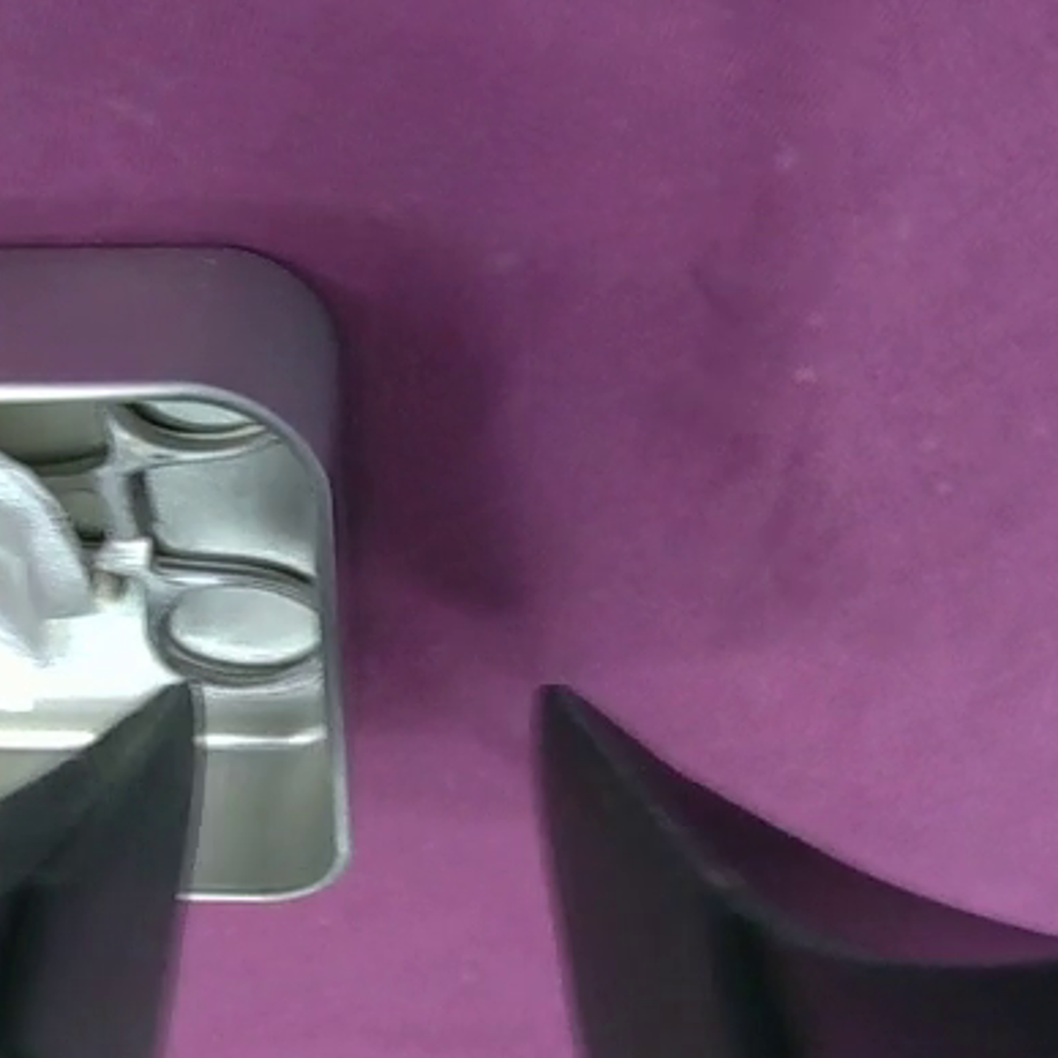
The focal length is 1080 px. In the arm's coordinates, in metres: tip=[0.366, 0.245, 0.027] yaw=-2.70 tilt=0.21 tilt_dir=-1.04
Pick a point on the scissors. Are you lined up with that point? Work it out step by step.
Scissors: at (200, 598)
Going straight down, the gripper lands at: (369, 640)
Offset right in the image ≈ -0.024 m
Offset up in the image ≈ 0.009 m
Image right, in the arm's axes = (cos(yaw), sin(yaw)) = (cos(-2.70), sin(-2.70)) = (-0.904, -0.427)
Image up, in the arm's axes = (-sin(yaw), cos(yaw)) = (0.427, -0.904)
Move = offset right * image right + offset up * image up = -0.024 * (-0.904, -0.427) + 0.009 * (0.427, -0.904) = (0.026, 0.002) m
Target = tip + move = (0.366, 0.245) + (0.026, 0.002) = (0.392, 0.247) m
Length of the move = sqrt(0.026^2 + 0.002^2) = 0.026 m
Lined up (within 0.02 m)? 0.026 >= 0.02, so no
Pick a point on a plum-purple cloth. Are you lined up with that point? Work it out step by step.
Plum-purple cloth: at (764, 252)
Going straight down, the gripper lands at: (369, 640)
Offset right in the image ≈ 0.045 m
Offset up in the image ≈ 0.062 m
Image right, in the arm's axes = (cos(yaw), sin(yaw)) = (cos(-2.70), sin(-2.70)) = (-0.904, -0.427)
Image up, in the arm's axes = (-sin(yaw), cos(yaw)) = (0.427, -0.904)
Move = offset right * image right + offset up * image up = 0.045 * (-0.904, -0.427) + 0.062 * (0.427, -0.904) = (-0.014, -0.075) m
Target = tip + move = (0.366, 0.245) + (-0.014, -0.075) = (0.352, 0.170) m
Length of the move = sqrt((-0.014)^2 + (-0.075)^2) = 0.076 m
Lined up (within 0.02 m)? 0.076 >= 0.02, so no
